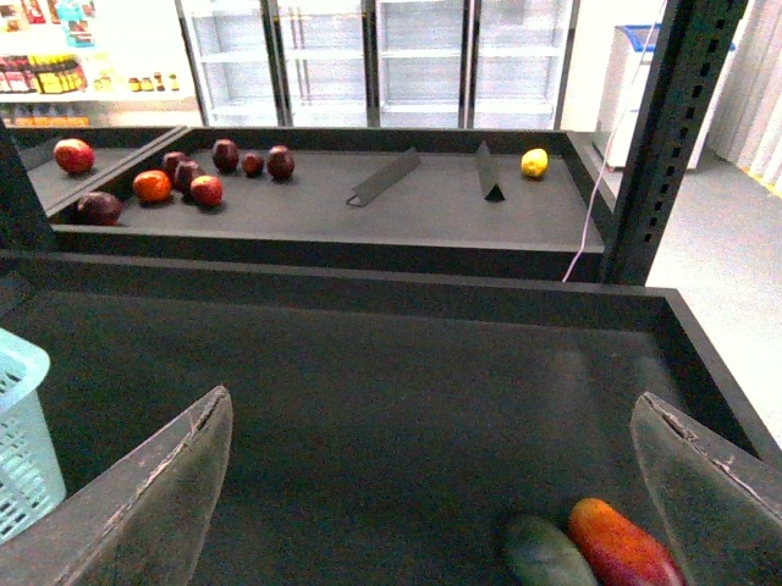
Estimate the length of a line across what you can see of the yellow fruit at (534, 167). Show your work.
Physical span ≈ 8.0 cm
Endpoints: (534, 149), (534, 180)
Span in pixels = 180 - 149 = 31 px
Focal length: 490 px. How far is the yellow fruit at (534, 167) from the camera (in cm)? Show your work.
Depth = focal length × physical span / span in pixels = 490 × 8.0 / 31 = 126.5 cm
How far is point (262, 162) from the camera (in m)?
1.39
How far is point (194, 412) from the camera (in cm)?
8.6
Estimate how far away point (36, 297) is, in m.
0.86
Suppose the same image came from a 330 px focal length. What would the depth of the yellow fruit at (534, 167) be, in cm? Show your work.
Depth = focal length × physical span / span in pixels = 330 × 8.0 / 31 = 85.2 cm
